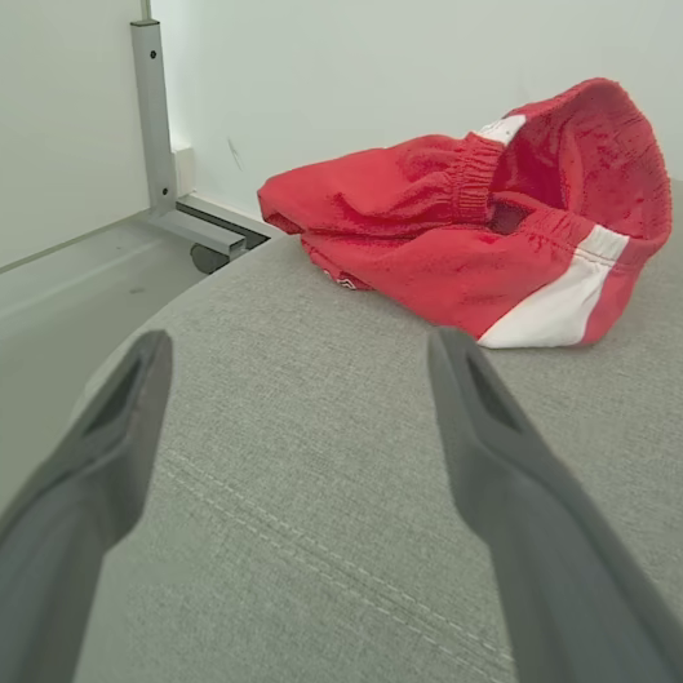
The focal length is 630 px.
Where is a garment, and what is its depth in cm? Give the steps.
Pixel: (484, 214)
Edge pixels: (447, 137), (510, 346)
Size in pixels = √((510 - 447)² + (346 - 137)²) = 218 px
True size ≈ 11.2 cm
Distance from the camera = focal length · true size / size in pixels = 630 · 11.2 / 218 = 32.4 cm
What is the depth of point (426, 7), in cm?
75.5
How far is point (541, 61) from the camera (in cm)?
71.0
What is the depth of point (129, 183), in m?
1.009
